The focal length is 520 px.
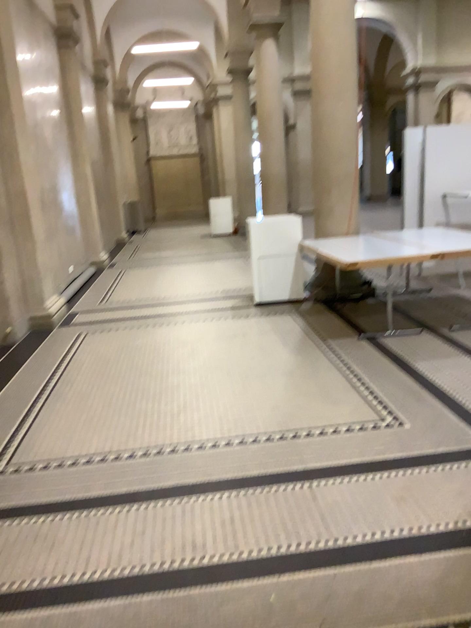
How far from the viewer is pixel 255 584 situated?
6.61 ft

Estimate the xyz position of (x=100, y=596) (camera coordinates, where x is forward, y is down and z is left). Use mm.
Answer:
(2002, 1107, 513)

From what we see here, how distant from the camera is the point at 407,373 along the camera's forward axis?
4020mm

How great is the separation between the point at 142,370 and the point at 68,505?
1928 mm

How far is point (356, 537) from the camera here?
7.32 feet

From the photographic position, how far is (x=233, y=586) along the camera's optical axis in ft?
6.59

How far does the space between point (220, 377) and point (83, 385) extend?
1.12m

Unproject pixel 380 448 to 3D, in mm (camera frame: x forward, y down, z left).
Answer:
(2926, 794, -816)

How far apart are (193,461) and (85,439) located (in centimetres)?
79

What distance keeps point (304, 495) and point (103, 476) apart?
1106 millimetres

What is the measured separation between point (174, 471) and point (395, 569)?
127 centimetres

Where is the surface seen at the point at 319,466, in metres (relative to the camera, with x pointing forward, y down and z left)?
(2.80, 0.85, -0.45)

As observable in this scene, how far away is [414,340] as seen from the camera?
4730mm

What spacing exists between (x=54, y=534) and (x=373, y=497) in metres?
1.50

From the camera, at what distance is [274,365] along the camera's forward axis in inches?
174

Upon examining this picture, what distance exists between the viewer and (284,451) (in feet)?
9.80

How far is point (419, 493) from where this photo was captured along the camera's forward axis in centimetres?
252

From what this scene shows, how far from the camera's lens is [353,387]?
383 cm
